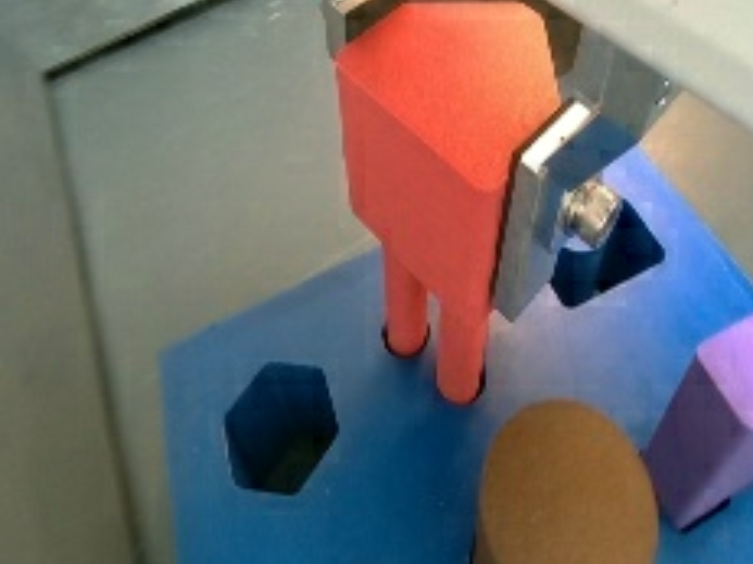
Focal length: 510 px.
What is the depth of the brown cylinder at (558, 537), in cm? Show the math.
Actual size ~ 4.0 cm
Opposite edges: (477, 537), (656, 537)
Size in the image = 656 - 477 = 179 px
Distance from the camera = focal length * actual size / size in the image = 510 * 4.0 / 179 = 11.4 cm
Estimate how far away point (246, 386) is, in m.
0.20
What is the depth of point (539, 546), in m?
0.11
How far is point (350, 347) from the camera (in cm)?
20.2
